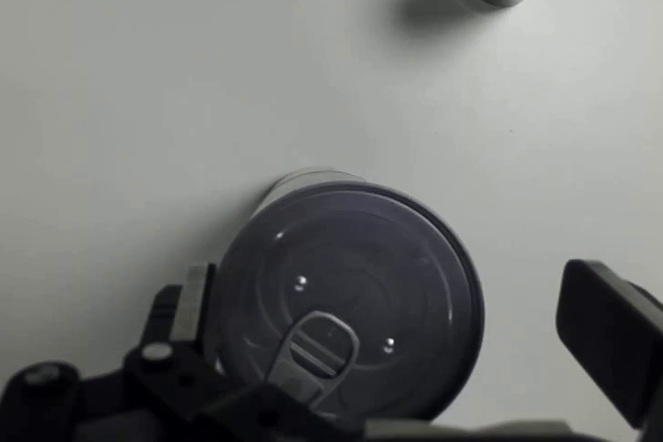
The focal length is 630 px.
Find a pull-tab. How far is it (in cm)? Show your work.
Position in the image: (315, 358)
Opposite edges: (285, 338), (344, 376)
Size in the image = √((344 - 285)² + (376 - 338)²) = 70 px
Real size ≈ 1.9 cm
Distance from the camera = focal length · real size / size in the image = 630 · 1.9 / 70 = 17.1 cm
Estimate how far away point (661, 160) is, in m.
0.367
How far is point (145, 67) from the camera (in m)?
0.373
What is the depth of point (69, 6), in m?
0.372
